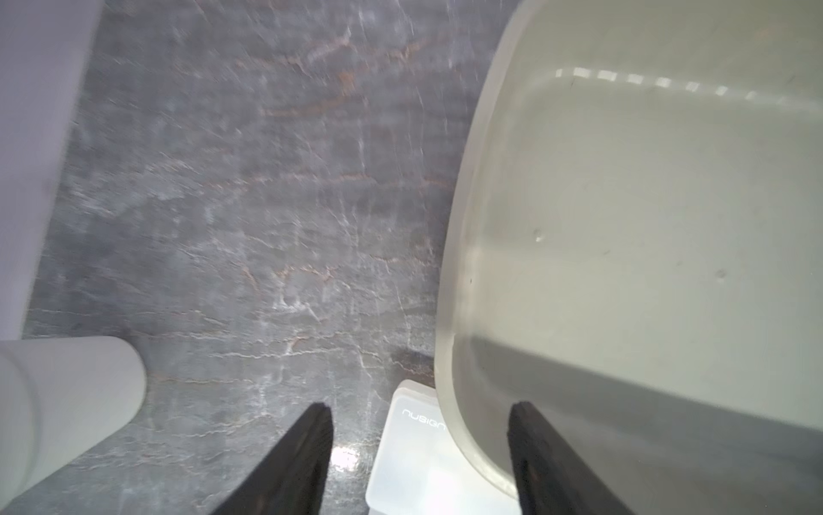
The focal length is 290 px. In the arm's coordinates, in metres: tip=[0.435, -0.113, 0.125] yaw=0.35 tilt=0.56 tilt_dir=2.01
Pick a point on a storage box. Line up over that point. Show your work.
Storage box: at (623, 187)
Going straight down, the gripper lands at: (422, 345)
Error right in the image ≈ 0.136 m
Error up in the image ≈ 0.101 m
Image right, in the arm's axes = (cos(yaw), sin(yaw)) = (cos(0.35), sin(0.35)) = (0.939, 0.343)
Image up, in the arm's axes = (-sin(yaw), cos(yaw)) = (-0.343, 0.939)
Move = error right * image right + error up * image up = 0.136 * (0.939, 0.343) + 0.101 * (-0.343, 0.939) = (0.093, 0.141) m
New position = tip + move = (0.435, -0.113) + (0.093, 0.141) = (0.528, 0.028) m
Distance to move = sqrt(0.093^2 + 0.141^2) = 0.169 m
Lined up before the move (within 0.02 m)? 0.169 >= 0.02, so no
